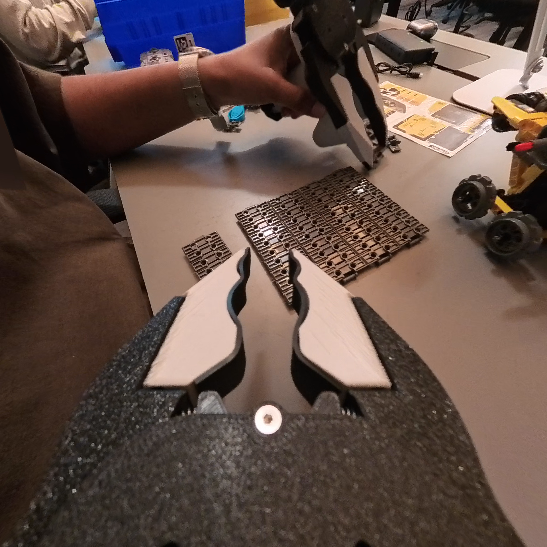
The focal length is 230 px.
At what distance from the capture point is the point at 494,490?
0.417ft

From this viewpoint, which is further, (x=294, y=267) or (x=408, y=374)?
(x=294, y=267)

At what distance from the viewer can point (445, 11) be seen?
9.133ft

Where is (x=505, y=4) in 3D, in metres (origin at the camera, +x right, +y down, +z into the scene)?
(1.323, -1.532, 1.306)

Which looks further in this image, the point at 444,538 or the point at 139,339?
the point at 139,339

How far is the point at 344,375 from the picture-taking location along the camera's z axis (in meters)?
0.065

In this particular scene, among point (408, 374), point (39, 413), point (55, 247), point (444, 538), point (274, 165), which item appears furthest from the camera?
point (274, 165)

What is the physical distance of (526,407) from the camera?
146mm

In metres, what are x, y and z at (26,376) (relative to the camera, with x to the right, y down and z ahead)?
(-0.137, 0.057, 0.127)

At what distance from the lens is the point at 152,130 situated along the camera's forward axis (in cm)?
29.4

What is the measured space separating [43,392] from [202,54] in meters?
0.336

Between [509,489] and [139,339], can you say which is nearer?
[139,339]

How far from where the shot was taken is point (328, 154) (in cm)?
30.3

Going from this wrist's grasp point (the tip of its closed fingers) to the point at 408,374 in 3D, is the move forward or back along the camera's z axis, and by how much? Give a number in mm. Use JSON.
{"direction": "back", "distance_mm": 87}

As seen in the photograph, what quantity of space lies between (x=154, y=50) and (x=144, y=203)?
39.7 centimetres

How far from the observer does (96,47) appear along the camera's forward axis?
63.1 centimetres

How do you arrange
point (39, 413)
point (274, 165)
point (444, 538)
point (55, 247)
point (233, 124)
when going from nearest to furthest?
point (444, 538), point (39, 413), point (55, 247), point (274, 165), point (233, 124)

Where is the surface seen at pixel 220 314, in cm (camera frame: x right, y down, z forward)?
(-2.0, 1.5, 8.6)

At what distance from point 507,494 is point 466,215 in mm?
207

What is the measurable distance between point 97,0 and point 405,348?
764 millimetres

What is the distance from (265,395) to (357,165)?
277 mm

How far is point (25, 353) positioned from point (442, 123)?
0.501 metres

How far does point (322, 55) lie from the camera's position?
0.207 m

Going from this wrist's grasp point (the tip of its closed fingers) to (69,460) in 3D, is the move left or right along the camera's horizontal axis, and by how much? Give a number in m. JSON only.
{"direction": "left", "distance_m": 0.043}

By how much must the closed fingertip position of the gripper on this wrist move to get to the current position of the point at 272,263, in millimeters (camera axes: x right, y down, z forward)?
(-1, 5, 56)

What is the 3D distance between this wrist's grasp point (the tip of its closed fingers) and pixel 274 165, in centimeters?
19.1

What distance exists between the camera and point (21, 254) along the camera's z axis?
17.2 centimetres
